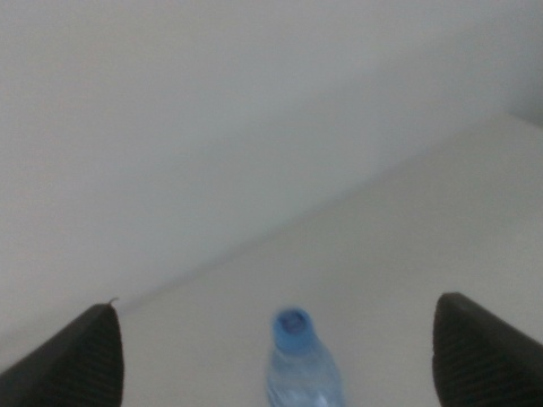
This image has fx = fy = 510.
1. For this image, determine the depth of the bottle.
about 39.3 cm
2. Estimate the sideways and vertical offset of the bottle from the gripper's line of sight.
2.7 cm to the right, then 19.8 cm down
